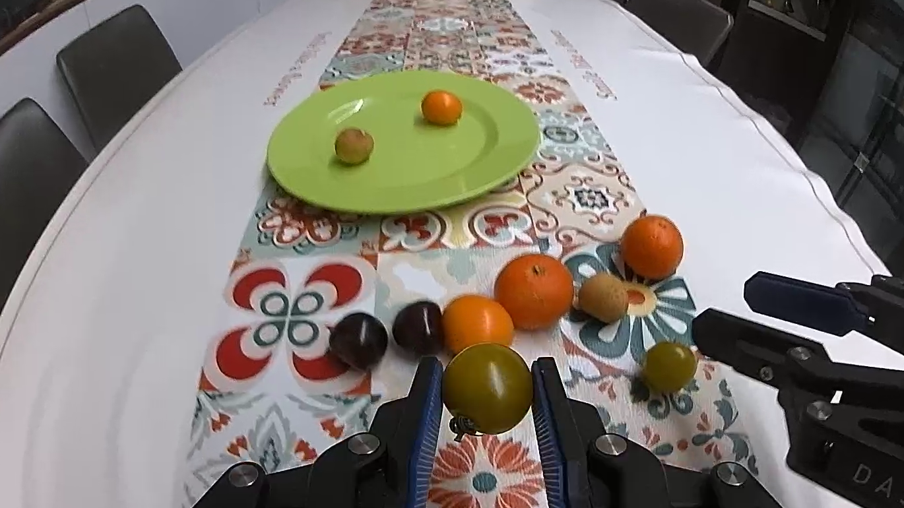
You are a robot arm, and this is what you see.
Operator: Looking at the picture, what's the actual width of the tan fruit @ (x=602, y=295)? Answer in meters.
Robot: About 0.027m
